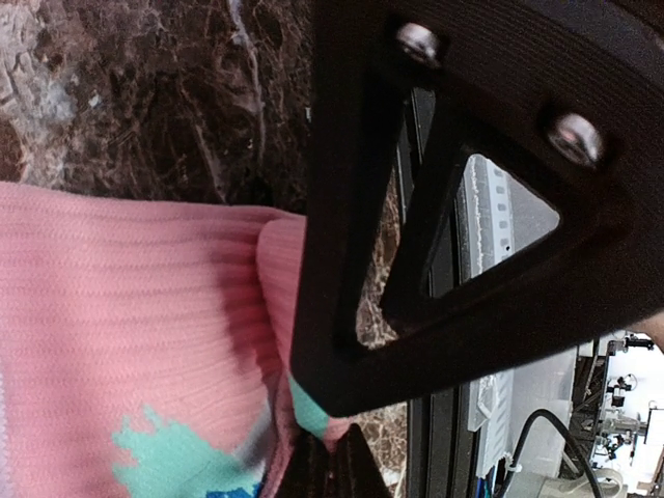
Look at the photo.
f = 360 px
Should you shift left or right to be lined up with the pink sock near (146, 341)?
Options: left | right
-> left
wrist cam: the pink sock near (146, 341) above or below the jaws' center line, how far
Options: 0.045 m up | 0.045 m down
-> 0.045 m up
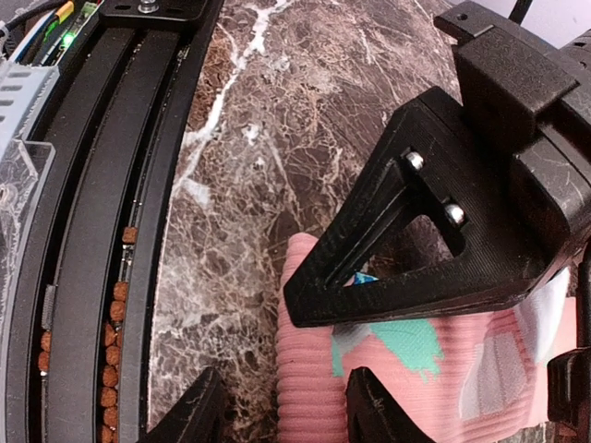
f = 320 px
Should you shift left or right to be lined up with the pink sock near (466, 374)?
Options: right | left
-> right
wrist cam: the pink sock near (466, 374) above or below the jaws' center line, how far
Options: 0.021 m down | 0.021 m up
-> 0.021 m down
